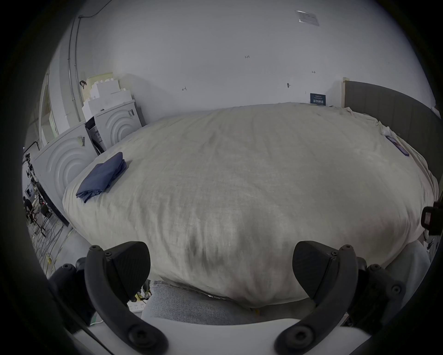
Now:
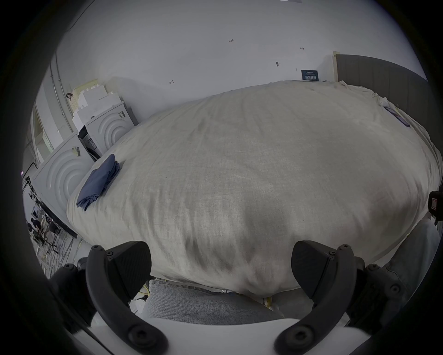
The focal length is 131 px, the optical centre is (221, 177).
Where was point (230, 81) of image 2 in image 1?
[241, 96]
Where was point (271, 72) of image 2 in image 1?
[281, 93]
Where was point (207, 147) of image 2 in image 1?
[218, 162]
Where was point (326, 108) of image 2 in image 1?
[331, 136]
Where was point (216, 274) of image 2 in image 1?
[219, 280]
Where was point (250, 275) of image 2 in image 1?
[250, 284]
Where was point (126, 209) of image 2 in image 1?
[132, 210]
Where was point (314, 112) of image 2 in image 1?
[319, 139]
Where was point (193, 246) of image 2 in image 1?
[202, 253]
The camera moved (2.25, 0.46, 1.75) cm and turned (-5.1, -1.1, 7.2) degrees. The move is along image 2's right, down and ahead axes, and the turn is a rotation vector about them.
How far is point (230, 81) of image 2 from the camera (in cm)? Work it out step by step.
In image 1: (241, 96)
Lens distortion: too large to triangulate
Depth by eye: about 94.8 cm
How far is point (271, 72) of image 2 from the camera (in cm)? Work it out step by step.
In image 1: (281, 93)
Lens distortion: too large to triangulate
Depth by eye: about 83.7 cm
